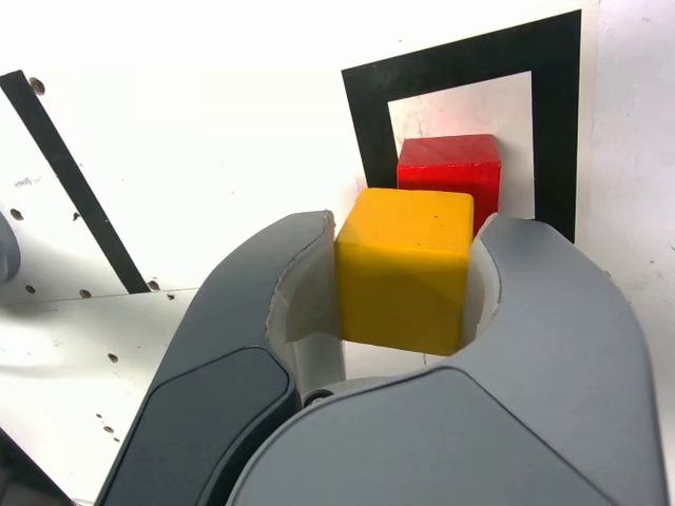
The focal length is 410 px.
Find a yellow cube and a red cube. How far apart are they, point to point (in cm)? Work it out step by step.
Yellow cube: pixel (420, 303), depth ≈ 11.7 cm
Red cube: pixel (462, 163), depth ≈ 15.9 cm
Offset in the image plane ≈ 5.5 cm
Depth offset = 15.9 − 11.7 = 4.2 cm
Total distance = √(offset in the image plane² + depth offset²) = √(5.5² + 4.2²) = 6.9 cm
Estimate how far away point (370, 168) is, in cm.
20.9
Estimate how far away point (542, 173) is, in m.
0.19
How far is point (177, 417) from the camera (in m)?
0.07
